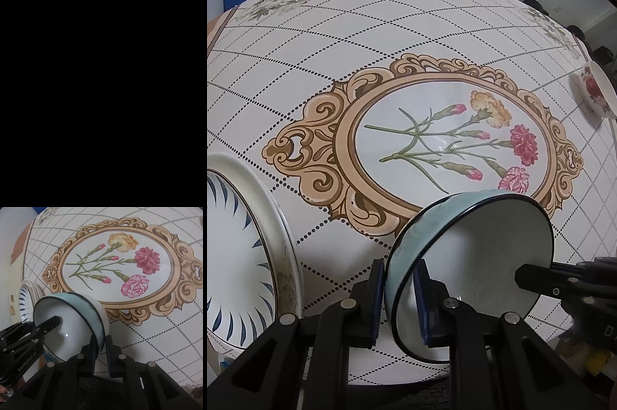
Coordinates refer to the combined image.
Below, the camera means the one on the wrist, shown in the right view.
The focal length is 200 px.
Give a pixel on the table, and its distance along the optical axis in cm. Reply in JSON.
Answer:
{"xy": [291, 98], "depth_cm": 15.0}

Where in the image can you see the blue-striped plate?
(216, 258)

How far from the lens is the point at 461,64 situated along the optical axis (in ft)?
0.581

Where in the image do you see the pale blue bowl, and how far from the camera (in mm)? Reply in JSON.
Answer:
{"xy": [464, 270], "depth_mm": 140}

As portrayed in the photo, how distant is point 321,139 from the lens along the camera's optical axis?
157mm

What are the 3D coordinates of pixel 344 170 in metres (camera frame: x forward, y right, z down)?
(0.161, -0.057, -0.030)

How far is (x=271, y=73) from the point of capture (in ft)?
0.472

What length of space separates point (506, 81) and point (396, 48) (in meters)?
0.134

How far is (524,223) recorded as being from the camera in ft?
0.369

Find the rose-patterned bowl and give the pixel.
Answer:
(599, 87)

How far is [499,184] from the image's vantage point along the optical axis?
185 millimetres

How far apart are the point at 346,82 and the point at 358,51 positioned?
0.149 ft

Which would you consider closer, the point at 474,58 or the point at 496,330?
the point at 496,330

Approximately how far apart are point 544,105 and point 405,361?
354mm

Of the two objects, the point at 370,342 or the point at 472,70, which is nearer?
the point at 370,342

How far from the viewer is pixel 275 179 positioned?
0.150 meters

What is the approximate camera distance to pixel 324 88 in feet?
0.512

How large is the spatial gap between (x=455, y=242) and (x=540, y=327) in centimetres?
22.4

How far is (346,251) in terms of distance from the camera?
0.162 metres

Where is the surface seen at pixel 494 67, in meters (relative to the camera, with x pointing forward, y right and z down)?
(0.185, 0.103, -0.166)

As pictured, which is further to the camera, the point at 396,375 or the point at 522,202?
the point at 396,375
